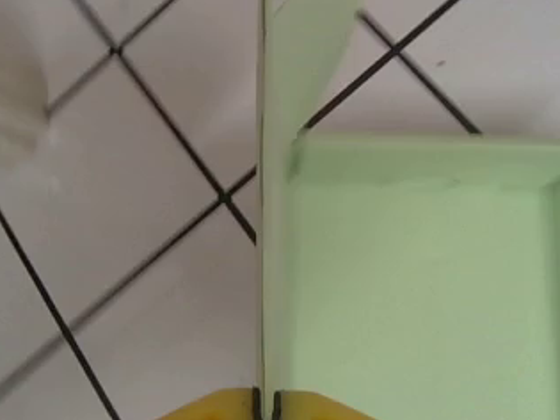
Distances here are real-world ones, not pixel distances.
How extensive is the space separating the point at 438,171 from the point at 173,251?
0.406 feet

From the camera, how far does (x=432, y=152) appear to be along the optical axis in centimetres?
26.6

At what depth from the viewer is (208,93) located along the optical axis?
1.082 ft

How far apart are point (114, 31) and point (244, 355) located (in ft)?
0.574

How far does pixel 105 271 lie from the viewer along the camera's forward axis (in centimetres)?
33.1

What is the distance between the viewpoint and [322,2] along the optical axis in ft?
1.047

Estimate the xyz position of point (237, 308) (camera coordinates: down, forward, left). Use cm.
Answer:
(4.2, 30.8, 1.9)

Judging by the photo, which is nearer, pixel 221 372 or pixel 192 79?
pixel 221 372

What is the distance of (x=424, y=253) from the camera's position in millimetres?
282

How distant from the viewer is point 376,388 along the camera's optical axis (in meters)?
0.277

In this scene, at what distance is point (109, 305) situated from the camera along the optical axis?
328mm

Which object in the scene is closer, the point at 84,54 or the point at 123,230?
the point at 123,230

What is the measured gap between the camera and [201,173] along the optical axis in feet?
1.064

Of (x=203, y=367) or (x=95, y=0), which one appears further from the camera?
(x=95, y=0)

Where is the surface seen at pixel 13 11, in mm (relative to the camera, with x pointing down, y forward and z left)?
(-109, 376, 147)

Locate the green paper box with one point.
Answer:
(440, 330)

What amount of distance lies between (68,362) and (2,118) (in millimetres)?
118

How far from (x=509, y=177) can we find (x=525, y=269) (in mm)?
36
